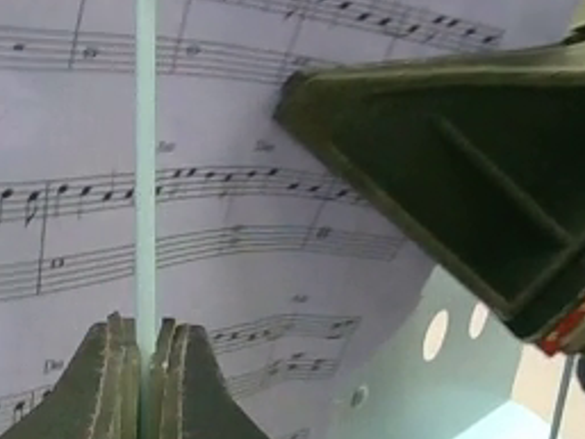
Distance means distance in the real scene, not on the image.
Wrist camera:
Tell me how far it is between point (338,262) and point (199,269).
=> 4.8 centimetres
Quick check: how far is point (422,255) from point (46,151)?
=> 12.7 centimetres
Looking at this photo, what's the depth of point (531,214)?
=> 22.1 centimetres
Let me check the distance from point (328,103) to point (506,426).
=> 25.7 centimetres
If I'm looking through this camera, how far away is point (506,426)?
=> 40.8 centimetres
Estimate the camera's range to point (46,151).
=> 16.7 centimetres
